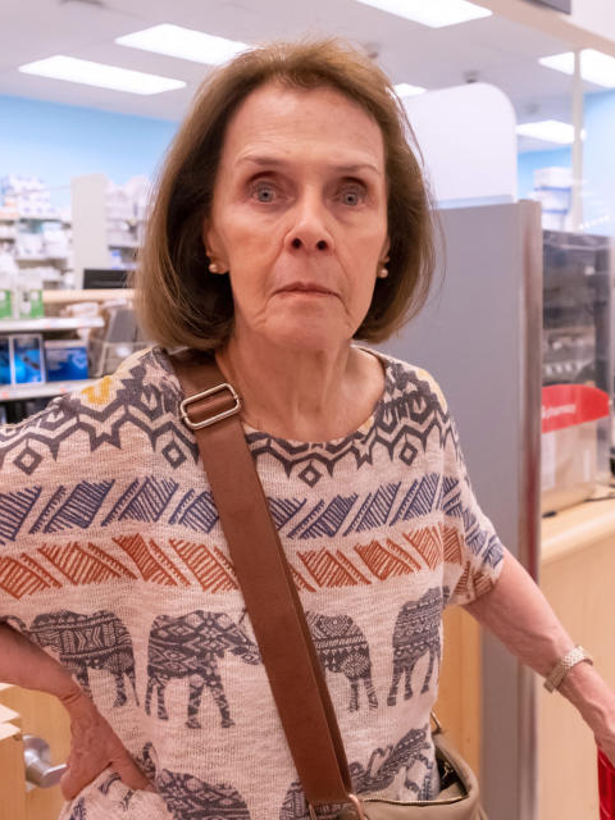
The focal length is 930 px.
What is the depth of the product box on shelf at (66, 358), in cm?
547.7
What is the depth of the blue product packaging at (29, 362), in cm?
525.8
